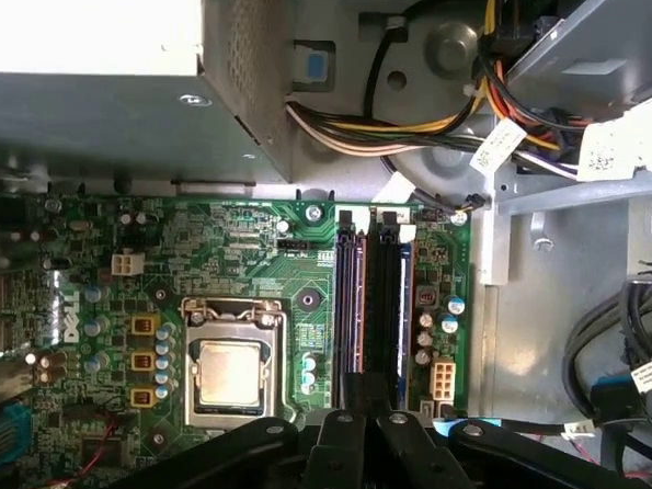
### Need to know if the spot at [608, 375] is further from the camera than the spot at [619, 19]. True or false?
true

### Do you think the spot at [621, 158] or the spot at [317, 288] is closer to the camera?
the spot at [621, 158]

### Could you work out the distance between the spot at [621, 158] and the spot at [123, 148]?
approx. 14.7 centimeters

### The spot at [123, 148] vs the spot at [434, 229]: is the first one nearer the camera? True or false?
true

### How far apart are the spot at [317, 288] and the spot at [608, 375] in real space, point to point?
approx. 16.7 centimeters

### For this image, is the spot at [429, 258] less than 10 centimeters away from the camera? True or false?
false

### What is the direct line distance between the spot at [434, 229] and the spot at [429, 258]?
approx. 1.5 centimeters

